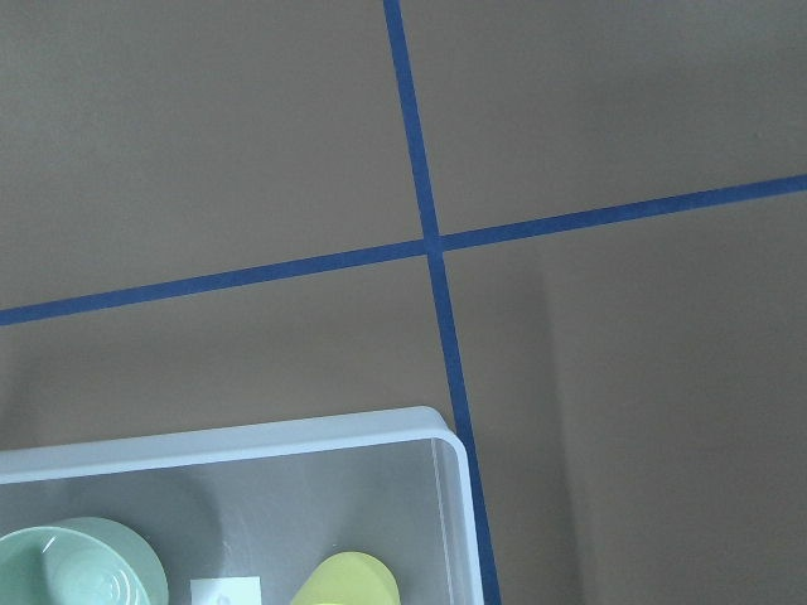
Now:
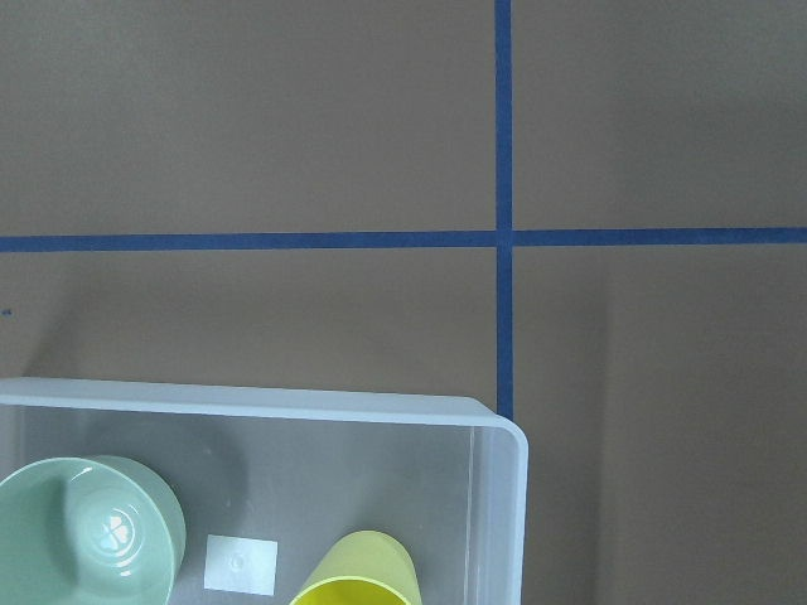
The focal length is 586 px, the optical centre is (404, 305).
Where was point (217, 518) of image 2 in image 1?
[196, 563]
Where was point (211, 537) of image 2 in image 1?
[193, 582]
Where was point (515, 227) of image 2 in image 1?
[441, 232]
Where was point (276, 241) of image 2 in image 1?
[211, 283]
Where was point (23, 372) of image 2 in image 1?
out of view
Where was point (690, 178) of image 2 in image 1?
[604, 157]
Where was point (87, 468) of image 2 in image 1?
[55, 534]
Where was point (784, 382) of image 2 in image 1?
[730, 343]
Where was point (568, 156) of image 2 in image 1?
[482, 155]
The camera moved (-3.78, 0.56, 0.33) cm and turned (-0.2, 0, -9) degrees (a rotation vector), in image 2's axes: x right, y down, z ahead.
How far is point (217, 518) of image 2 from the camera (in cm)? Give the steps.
Match in image 1: (196, 563)
Lens distortion: small
With the camera's turn undone = (196, 563) rotated by (0.2, 0, 9) degrees = (159, 525)
Disparity in x = 159 - 217 = -58 px
Pixels from centre = 159 - 404 = -245 px
Depth = (focal length * move right - pixels from centre * move ahead) / disparity = (586 * (-3.78) - (-245) * 0.33) / (-58) = (-2215.08 - (-80.85)) / (-58) = -2134.23 / (-58) = 36.8 cm
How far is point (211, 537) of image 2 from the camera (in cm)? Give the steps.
Match in image 1: (193, 582)
Lens distortion: small
With the camera's turn undone = (193, 582) rotated by (0.2, 0, 9) degrees = (153, 543)
Disparity in x = 153 - 211 = -58 px
Pixels from centre = 153 - 404 = -251 px
Depth = (focal length * move right - pixels from centre * move ahead) / disparity = (586 * (-3.78) - (-251) * 0.33) / (-58) = (-2215.08 - (-82.83)) / (-58) = -2132.25 / (-58) = 36.8 cm
